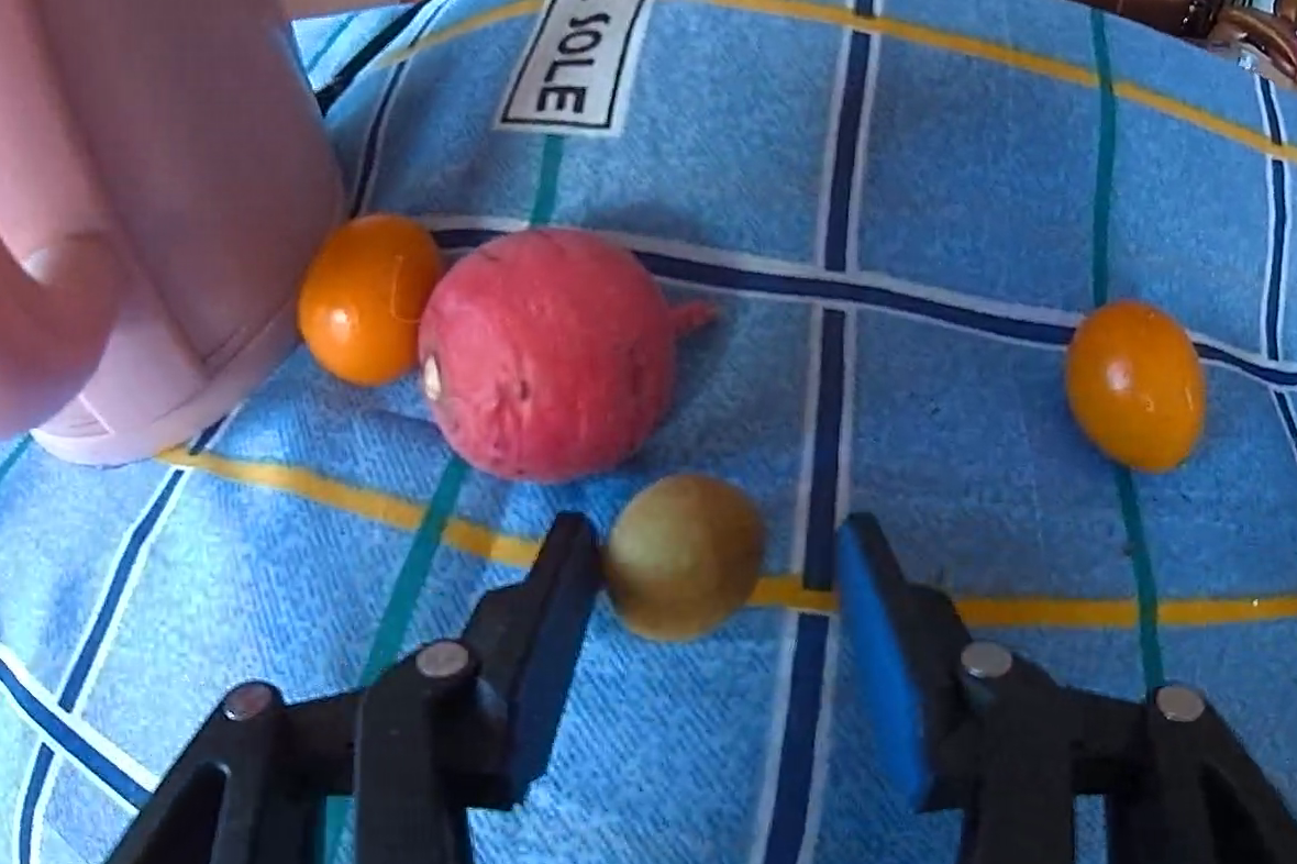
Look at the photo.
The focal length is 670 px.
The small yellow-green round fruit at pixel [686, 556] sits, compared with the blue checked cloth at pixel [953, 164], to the left in the photo.
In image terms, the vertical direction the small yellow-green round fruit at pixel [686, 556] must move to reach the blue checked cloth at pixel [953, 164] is up.
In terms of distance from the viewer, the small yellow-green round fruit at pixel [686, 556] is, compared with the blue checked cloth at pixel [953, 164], closer.
